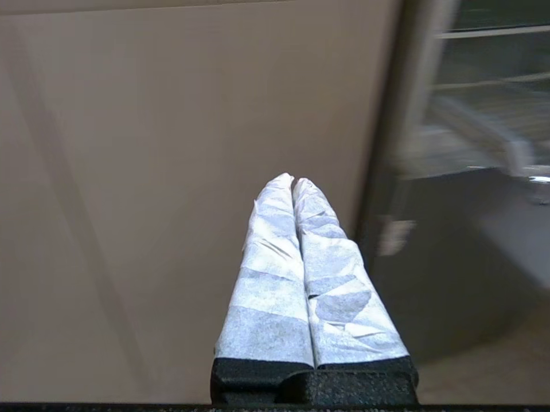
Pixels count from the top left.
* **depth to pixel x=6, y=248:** 61 centimetres
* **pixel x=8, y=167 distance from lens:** 51 centimetres
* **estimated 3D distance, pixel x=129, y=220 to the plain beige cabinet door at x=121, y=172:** 10 centimetres
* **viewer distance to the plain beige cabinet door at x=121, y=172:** 55 centimetres
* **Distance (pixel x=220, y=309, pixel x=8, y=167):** 47 centimetres
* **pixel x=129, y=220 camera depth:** 61 centimetres
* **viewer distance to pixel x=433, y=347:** 88 centimetres
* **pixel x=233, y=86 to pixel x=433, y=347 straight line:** 76 centimetres
